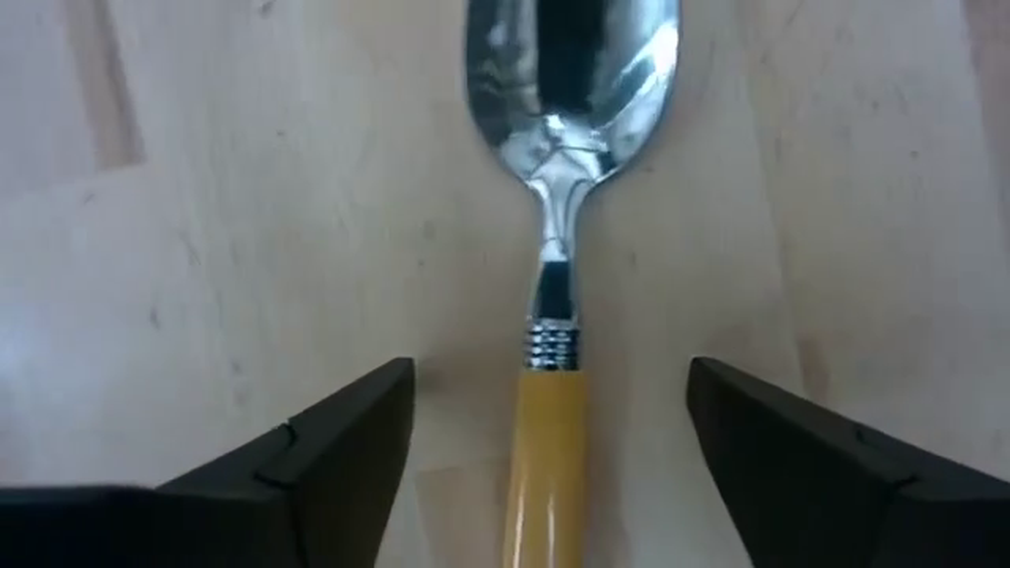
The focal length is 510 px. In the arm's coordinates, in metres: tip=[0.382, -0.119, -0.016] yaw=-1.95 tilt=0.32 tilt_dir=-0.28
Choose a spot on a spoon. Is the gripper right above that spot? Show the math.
Spoon: pixel (570, 57)
Going straight down, the gripper lands at: (556, 378)
Offset right in the picture ≈ 0.002 m
Offset up in the picture ≈ 0.064 m
Picture right, in the arm's axes = (cos(yaw), sin(yaw)) = (cos(-1.95), sin(-1.95)) = (-0.370, -0.929)
Picture up, in the arm's axes = (-sin(yaw), cos(yaw)) = (0.929, -0.370)
Move = offset right × picture right + offset up × picture up = 0.002 × (-0.370, -0.929) + 0.064 × (0.929, -0.370) = (0.059, -0.026) m
Target = tip + move = (0.382, -0.119) + (0.059, -0.026) = (0.441, -0.145) m
Distance to move = √(0.059² + (-0.026)²) = 0.064 m
Lined up (within 0.02 m)? 0.064 ≥ 0.02, so no
